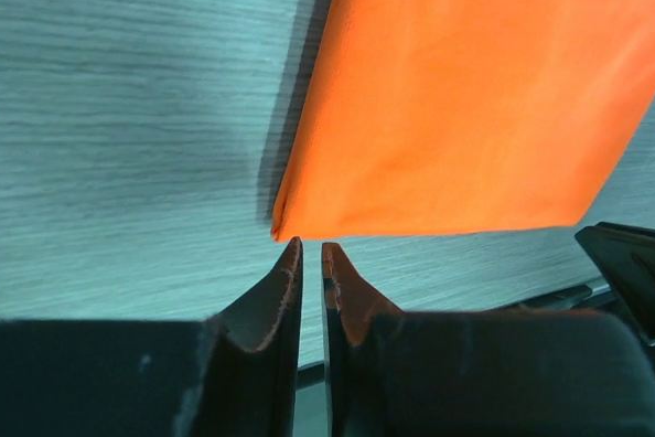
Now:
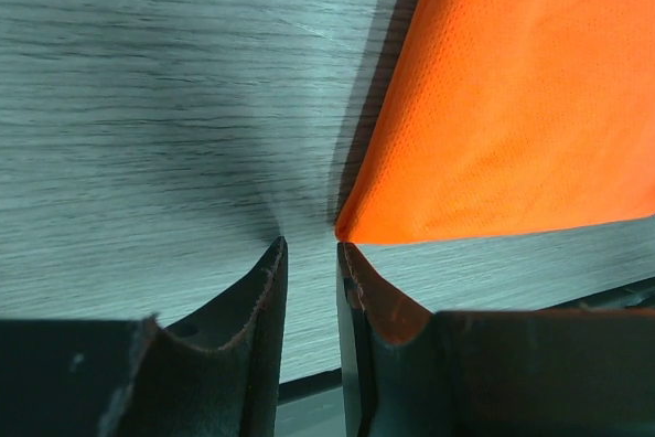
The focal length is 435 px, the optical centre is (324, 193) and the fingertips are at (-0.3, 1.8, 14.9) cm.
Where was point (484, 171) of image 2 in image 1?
[388, 174]
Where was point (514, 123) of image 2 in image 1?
[407, 133]
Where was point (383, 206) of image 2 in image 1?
[306, 203]
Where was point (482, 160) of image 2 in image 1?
[385, 164]
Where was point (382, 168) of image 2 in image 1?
[303, 169]
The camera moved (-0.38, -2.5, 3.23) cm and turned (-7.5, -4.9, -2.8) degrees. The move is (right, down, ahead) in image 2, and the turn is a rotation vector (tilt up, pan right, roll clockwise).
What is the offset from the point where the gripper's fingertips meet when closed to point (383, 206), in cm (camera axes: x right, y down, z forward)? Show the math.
Same point in image 1: (306, 203)
Lens distortion: small
Without the rotation = (306, 203) rotated by (7.5, 4.9, 2.8) degrees = (344, 146)
Parallax in y = 146 − 206 = -60 px
Pixels from centre = 146 − 193 = -47 px
Depth = (focal length × move down − pixels from centre × move ahead) / parallax = (435 × (-2.5) − (-47) × 3.23) / (-60) = (-1087.5 − (-151.81)) / (-60) = -935.69 / (-60) = 15.6 cm
Right of the camera = (x − centre x) × depth / focal length = (383 − 324) × 15.6 / 435 = 2.1 cm
Down from the camera = (y − centre y) × depth / focal length = (206 − 193) × 15.6 / 435 = 0.5 cm
From the fingertips = (right, down, depth) − fingertips = (2.1, 0.5, 15.6) − (-0.3, 1.8, 14.9) = (2.4, -1.3, 0.7) cm
Between the fingers? maybe
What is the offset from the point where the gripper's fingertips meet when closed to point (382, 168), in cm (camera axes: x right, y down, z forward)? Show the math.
Same point in image 1: (303, 169)
Lens distortion: small
Without the rotation = (303, 169) rotated by (7.5, 4.9, 2.8) degrees = (343, 111)
Parallax in y = 111 − 168 = -57 px
Pixels from centre = 111 − 193 = -82 px
Depth = (focal length × move down − pixels from centre × move ahead) / parallax = (435 × (-2.5) − (-82) × 3.23) / (-57) = (-1087.5 − (-264.86)) / (-57) = -822.64 / (-57) = 14.4 cm
Right of the camera = (x − centre x) × depth / focal length = (382 − 324) × 14.4 / 435 = 1.9 cm
Down from the camera = (y − centre y) × depth / focal length = (168 − 193) × 14.4 / 435 = -0.8 cm
From the fingertips = (right, down, depth) − fingertips = (1.9, -0.8, 14.4) − (-0.3, 1.8, 14.9) = (2.2, -2.6, -0.5) cm
Between the fingers? no
